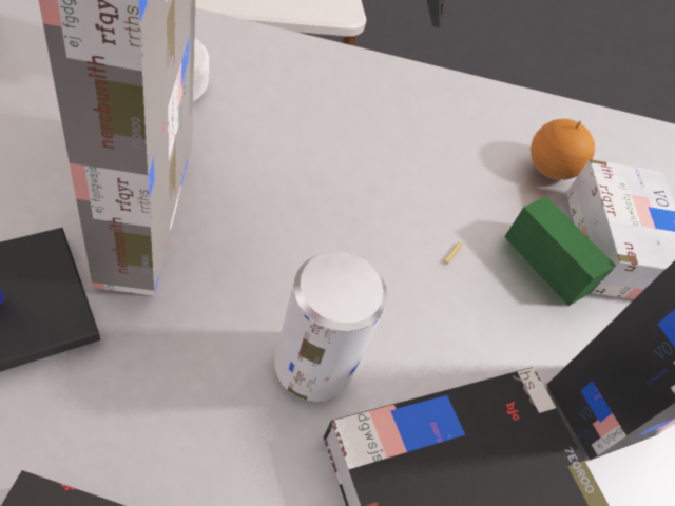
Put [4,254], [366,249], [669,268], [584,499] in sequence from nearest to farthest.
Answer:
[669,268], [584,499], [4,254], [366,249]

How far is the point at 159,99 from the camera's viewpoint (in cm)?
43.5

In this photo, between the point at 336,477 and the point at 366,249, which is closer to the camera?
the point at 336,477

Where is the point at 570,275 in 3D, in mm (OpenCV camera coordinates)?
(222, 22, 616)

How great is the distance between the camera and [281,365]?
0.506 meters

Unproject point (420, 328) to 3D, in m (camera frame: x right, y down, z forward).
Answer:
(0.075, 0.068, 0.583)

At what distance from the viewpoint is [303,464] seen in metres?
0.489

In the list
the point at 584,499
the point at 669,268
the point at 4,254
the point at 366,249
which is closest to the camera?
the point at 669,268

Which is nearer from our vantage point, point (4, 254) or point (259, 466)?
point (259, 466)

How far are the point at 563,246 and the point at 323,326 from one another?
296 millimetres

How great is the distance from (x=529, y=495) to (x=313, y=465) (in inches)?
6.31

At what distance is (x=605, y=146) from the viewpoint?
2.617ft

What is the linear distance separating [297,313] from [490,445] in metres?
0.184

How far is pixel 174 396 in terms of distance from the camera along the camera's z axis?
0.501 meters

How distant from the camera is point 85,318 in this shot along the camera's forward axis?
1.670 feet

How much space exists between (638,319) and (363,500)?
233 mm

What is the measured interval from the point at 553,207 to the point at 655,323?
0.706 feet

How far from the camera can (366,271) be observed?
0.456 meters

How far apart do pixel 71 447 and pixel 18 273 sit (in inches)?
5.95

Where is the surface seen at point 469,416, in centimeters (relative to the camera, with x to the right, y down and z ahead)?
(10.2, 12.7, 50.0)

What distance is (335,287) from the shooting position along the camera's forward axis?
44.2 cm

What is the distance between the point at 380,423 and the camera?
483 mm

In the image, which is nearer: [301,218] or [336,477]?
[336,477]
